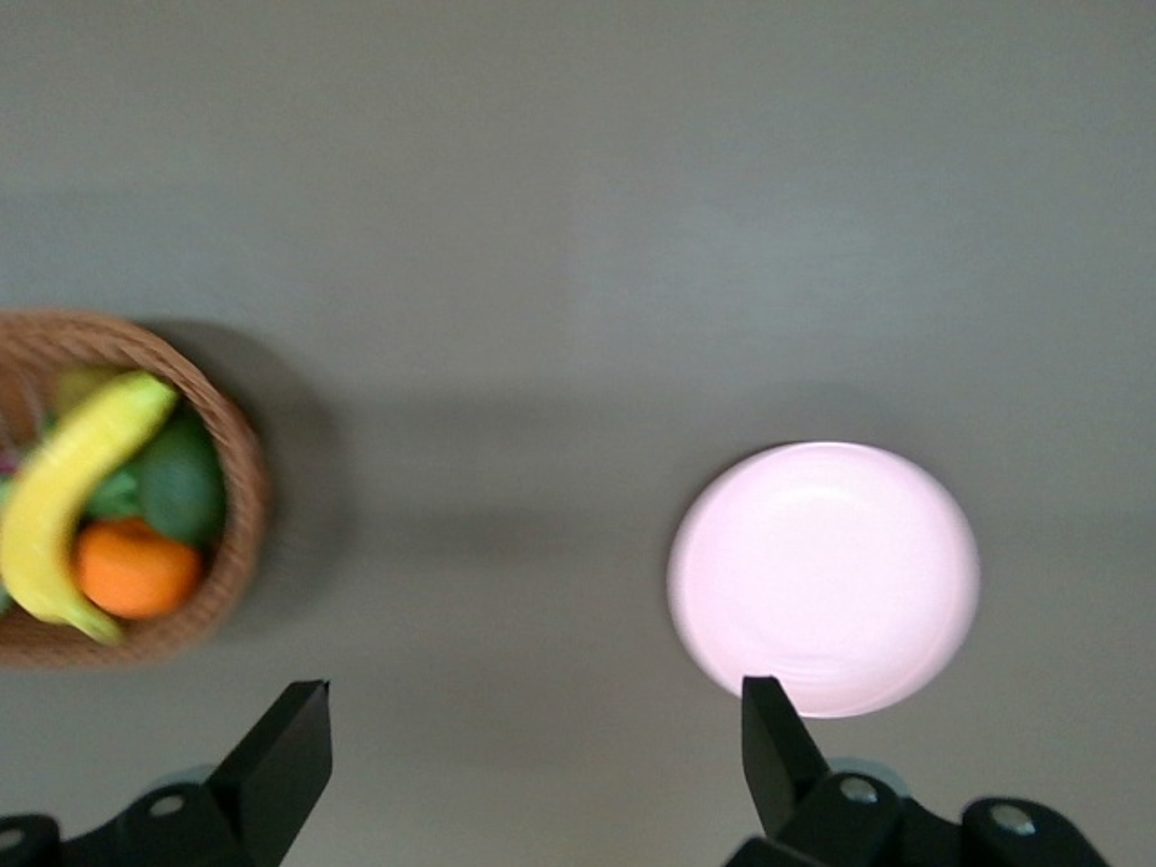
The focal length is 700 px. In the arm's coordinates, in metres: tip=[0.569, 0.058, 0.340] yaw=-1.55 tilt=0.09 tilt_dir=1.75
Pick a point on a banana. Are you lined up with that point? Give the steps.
Banana: at (73, 497)
Where the gripper would land: (606, 458)
Offset right in the image: about -0.337 m
Offset up in the image: about -0.013 m
Image right, in the arm's axes = (cos(yaw), sin(yaw)) = (cos(-1.55), sin(-1.55)) = (0.021, -1.000)
Image up, in the arm's axes = (-sin(yaw), cos(yaw)) = (1.000, 0.021)
Move = offset right * image right + offset up * image up = -0.337 * (0.021, -1.000) + (-0.013) * (1.000, 0.021) = (-0.020, 0.337) m
New position = tip + move = (0.569, 0.058) + (-0.020, 0.337) = (0.549, 0.395) m
Length of the move = sqrt((-0.020)^2 + 0.337^2) = 0.338 m
Lined up (within 0.02 m)? 0.338 >= 0.02, so no
